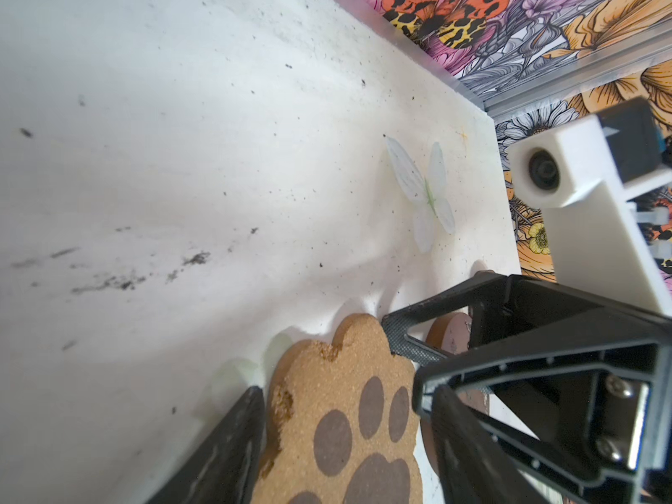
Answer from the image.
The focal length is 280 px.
pixel (69,90) distance from viewpoint (centimetres) = 7.5
range to pixel (424,46) (centimetres) = 30.9
Distance (pixel (160,233), pixel (544,104)) (centimetres) = 62.3
